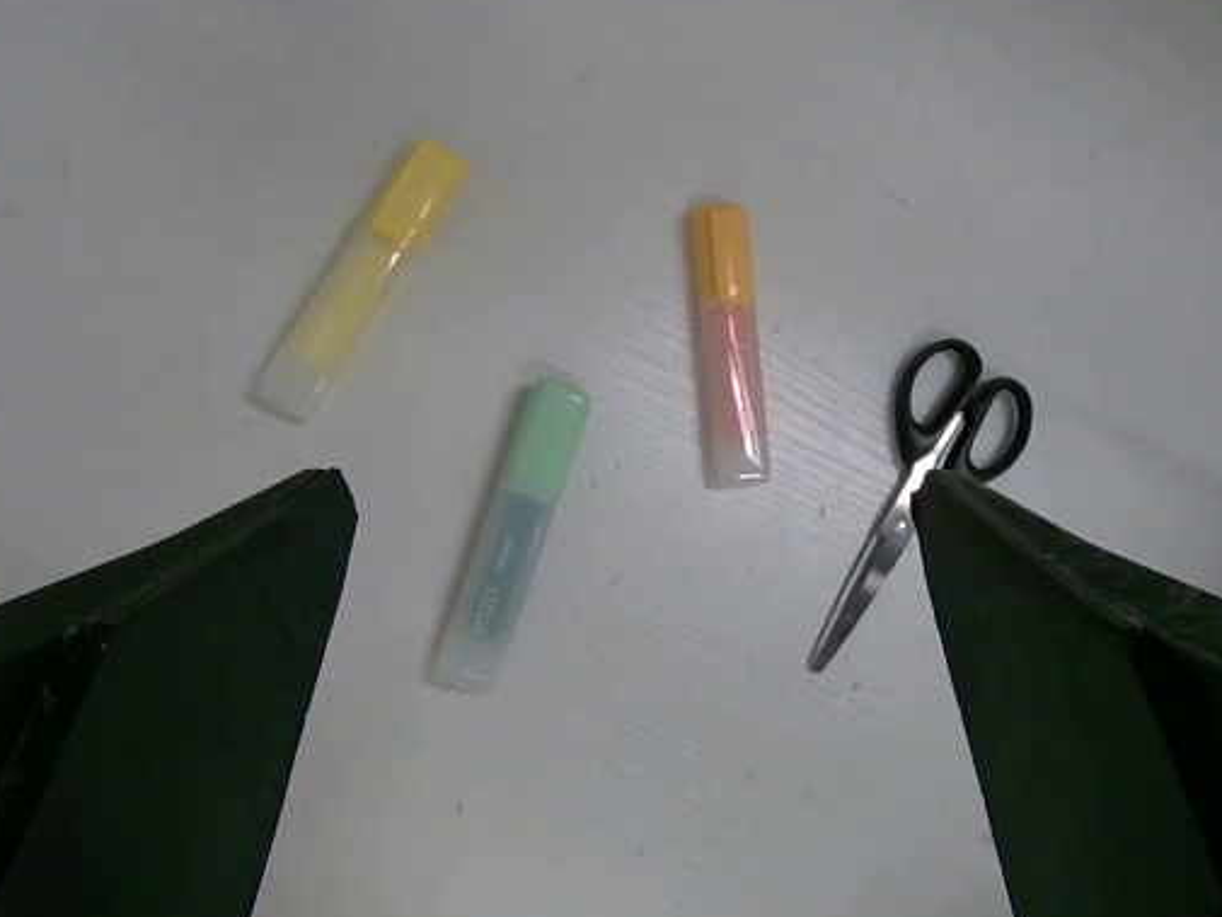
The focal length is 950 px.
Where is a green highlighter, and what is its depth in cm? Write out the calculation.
Pixel: (552, 414)
Edge pixels: (458, 691), (566, 380)
Apparent span = sqrt((566 - 458)**2 + (691 - 380)**2) = 329 px
True span ~ 12.1 cm
Depth = focal length * true span / apparent span = 950 * 12.1 / 329 = 34.9 cm
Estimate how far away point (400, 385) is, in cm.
35.9
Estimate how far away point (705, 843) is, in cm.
36.3
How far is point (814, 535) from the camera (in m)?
0.395
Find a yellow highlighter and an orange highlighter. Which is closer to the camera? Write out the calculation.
Yellow highlighter: at (327, 335), depth ~ 34.8 cm
Orange highlighter: at (736, 439), depth ~ 38.5 cm
Compare the depths: 34.8 < 38.5
Closer: yellow highlighter
